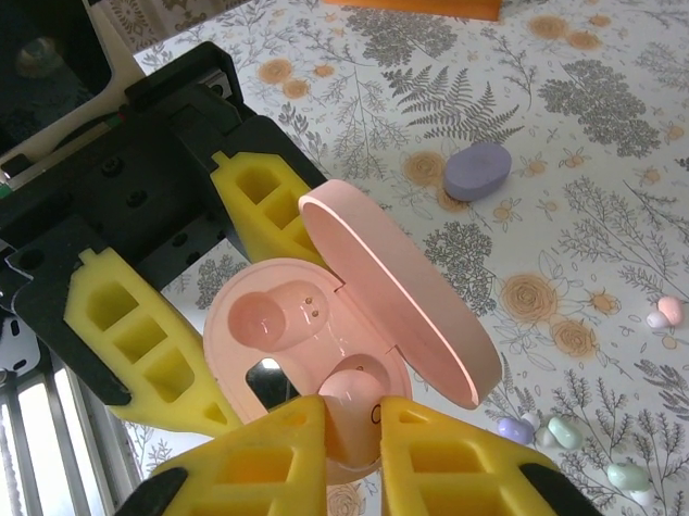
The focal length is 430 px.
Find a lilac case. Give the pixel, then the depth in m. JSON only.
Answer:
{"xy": [477, 171], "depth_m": 0.354}

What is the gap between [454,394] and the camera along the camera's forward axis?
0.314 feet

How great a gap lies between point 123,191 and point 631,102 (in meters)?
0.458

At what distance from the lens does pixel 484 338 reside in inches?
3.07

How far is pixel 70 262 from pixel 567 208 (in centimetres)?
36.3

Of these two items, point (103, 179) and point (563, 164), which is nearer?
point (103, 179)

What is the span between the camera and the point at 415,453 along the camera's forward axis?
0.228 feet

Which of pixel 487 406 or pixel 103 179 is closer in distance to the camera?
pixel 103 179

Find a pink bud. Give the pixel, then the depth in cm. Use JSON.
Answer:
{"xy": [349, 397], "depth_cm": 8.6}

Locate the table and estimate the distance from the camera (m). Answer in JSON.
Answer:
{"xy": [604, 138], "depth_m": 0.386}

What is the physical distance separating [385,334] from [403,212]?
0.274 m

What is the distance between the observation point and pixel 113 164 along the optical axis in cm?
12.1

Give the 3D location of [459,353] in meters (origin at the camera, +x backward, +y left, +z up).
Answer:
(-0.076, -0.021, -0.017)

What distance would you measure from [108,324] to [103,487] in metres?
0.260

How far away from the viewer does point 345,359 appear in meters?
0.105

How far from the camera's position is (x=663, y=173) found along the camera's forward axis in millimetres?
362

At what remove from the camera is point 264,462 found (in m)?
0.072

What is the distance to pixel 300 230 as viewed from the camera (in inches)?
4.77

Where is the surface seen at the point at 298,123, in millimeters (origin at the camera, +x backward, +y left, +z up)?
(-436, 48, 139)
